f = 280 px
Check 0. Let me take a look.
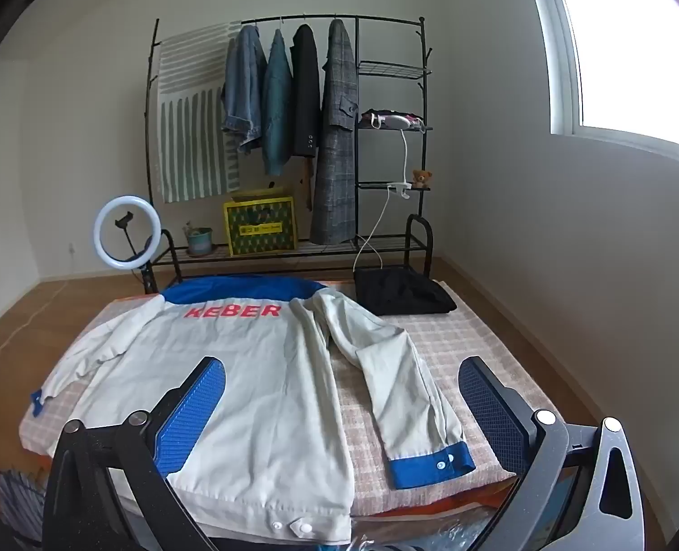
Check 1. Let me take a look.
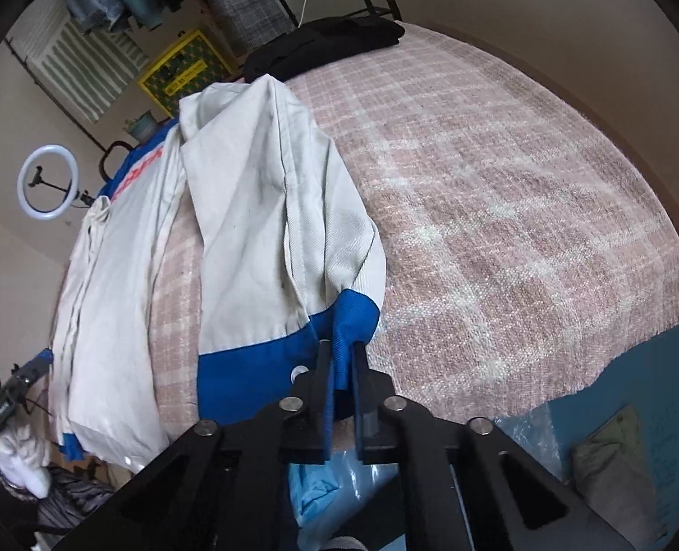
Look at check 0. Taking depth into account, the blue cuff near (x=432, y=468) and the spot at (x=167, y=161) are 56.5 inches apart.
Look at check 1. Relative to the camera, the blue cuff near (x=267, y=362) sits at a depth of 5.3 inches.
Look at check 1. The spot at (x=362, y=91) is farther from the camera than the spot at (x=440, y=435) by 7.0 inches.
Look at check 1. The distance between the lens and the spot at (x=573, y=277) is 4.1 inches.
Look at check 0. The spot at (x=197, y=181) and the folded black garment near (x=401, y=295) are 41.1 inches apart.
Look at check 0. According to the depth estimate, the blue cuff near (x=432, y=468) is 11.3 inches from the camera.
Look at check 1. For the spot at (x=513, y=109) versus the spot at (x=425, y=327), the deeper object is the spot at (x=513, y=109).
